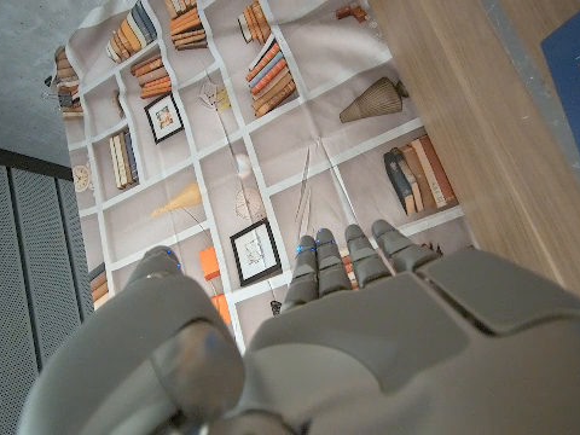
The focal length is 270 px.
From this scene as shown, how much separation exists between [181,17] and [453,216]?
0.82 meters

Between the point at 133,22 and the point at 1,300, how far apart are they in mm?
1103

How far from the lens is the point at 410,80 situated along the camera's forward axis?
49.9cm

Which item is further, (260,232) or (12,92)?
(12,92)

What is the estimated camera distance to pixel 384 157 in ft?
1.72

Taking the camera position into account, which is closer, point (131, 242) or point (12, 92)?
point (131, 242)

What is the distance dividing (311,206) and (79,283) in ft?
4.67

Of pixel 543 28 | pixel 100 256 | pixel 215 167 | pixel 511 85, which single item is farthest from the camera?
pixel 100 256

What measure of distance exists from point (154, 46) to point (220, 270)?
0.62 m

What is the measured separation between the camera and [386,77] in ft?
1.80

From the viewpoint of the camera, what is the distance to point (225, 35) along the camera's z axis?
692mm

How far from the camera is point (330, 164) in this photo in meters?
0.55

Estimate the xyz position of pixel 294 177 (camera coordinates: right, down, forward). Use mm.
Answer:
(9, -79, 573)

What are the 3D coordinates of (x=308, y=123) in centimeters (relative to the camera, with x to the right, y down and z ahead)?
(4.0, -18.4, 58.1)

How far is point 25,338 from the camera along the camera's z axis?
1.10 meters

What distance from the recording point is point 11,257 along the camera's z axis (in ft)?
3.79

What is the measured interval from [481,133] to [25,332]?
161.4 centimetres

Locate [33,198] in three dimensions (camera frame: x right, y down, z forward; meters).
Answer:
(-1.246, -0.082, 1.332)

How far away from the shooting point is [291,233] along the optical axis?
0.56 metres

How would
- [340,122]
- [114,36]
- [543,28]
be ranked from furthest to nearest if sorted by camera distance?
[114,36] > [340,122] > [543,28]

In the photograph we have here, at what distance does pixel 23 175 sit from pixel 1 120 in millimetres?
270

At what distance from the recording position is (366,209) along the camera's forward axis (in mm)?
521
